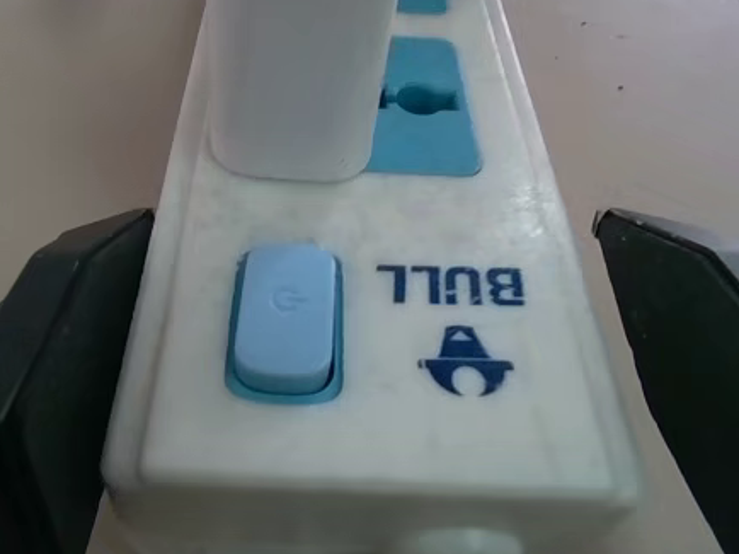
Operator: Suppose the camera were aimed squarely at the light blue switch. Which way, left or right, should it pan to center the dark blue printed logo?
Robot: Right.
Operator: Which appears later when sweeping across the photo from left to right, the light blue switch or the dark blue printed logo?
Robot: The dark blue printed logo.
